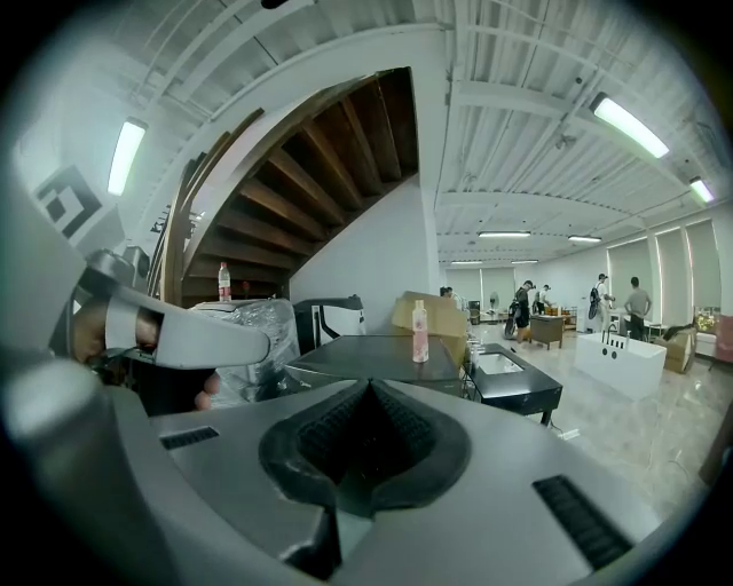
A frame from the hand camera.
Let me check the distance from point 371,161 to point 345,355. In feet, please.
Around 5.2 feet, point to point.

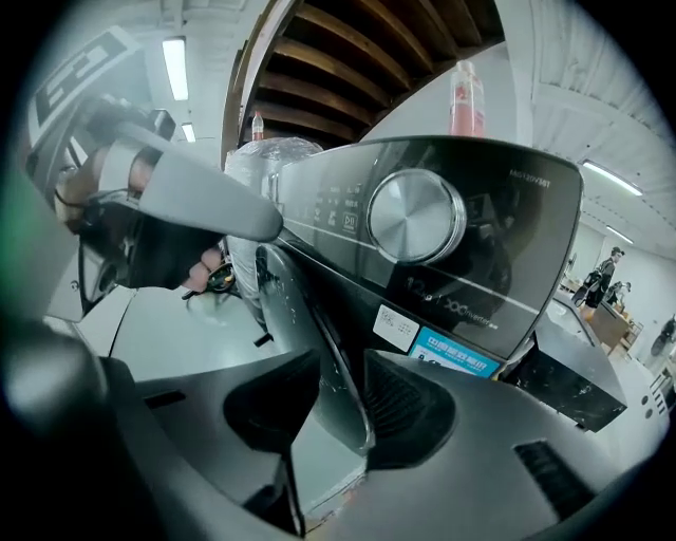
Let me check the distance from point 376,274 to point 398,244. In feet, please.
Around 0.1 feet, point to point.

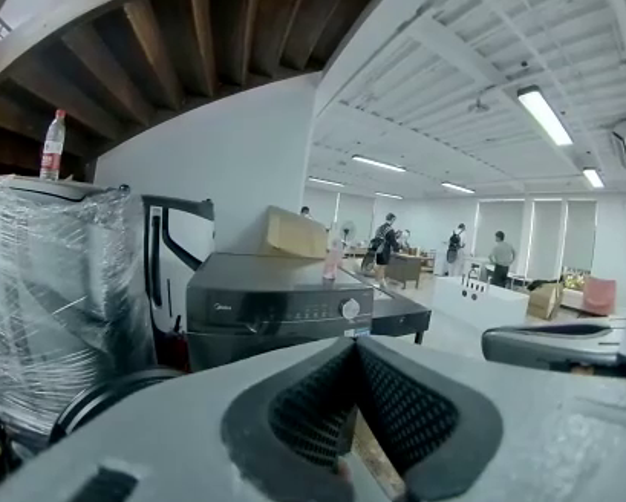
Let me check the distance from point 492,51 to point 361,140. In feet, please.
Around 8.9 feet, point to point.

